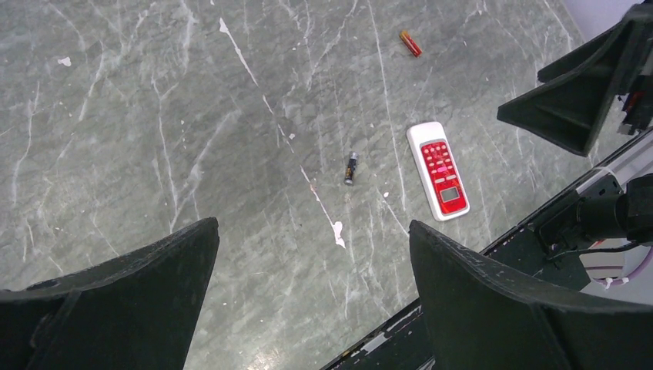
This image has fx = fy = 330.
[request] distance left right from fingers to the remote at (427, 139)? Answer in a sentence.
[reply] To line the gripper up with the remote at (427, 139), it needs to move 14.2 cm to the right.
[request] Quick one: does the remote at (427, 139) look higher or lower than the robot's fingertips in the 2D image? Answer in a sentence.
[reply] In the 2D image, the remote at (427, 139) appears higher than the robot's fingertips.
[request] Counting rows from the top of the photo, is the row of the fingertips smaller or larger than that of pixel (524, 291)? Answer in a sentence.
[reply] The row number is smaller for the fingertips.
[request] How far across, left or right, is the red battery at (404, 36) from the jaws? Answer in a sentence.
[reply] The arm's lateral step to align the jaws with the red battery at (404, 36) is 11.8 cm to the right.
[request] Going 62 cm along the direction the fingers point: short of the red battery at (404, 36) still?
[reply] No.
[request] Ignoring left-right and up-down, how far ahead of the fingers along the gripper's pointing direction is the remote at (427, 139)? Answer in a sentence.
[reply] Measured along the approach axis, the fingertips are short of the remote at (427, 139) by 25.6 cm.
